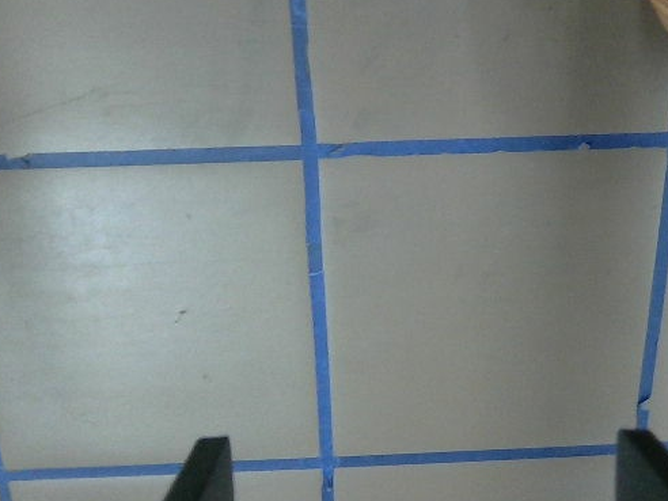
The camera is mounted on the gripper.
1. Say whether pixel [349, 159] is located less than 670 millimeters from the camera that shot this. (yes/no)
Yes
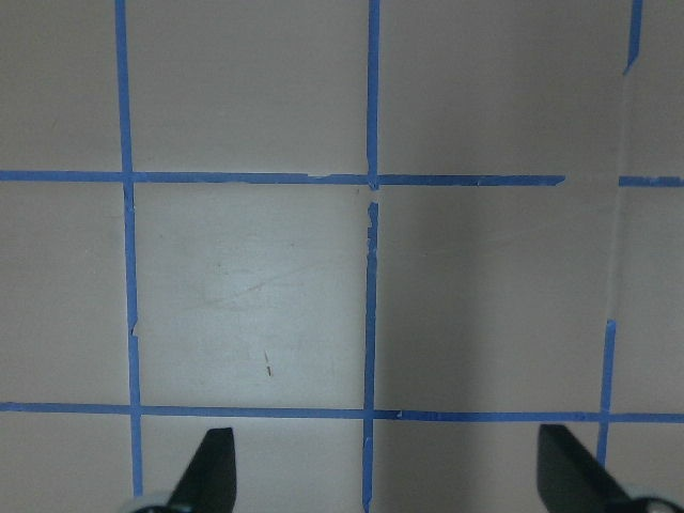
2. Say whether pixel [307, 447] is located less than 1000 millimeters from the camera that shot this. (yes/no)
Yes
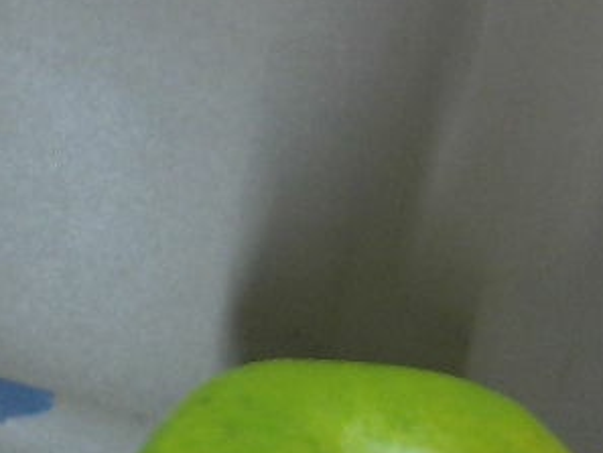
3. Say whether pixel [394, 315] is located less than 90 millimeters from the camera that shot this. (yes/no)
No
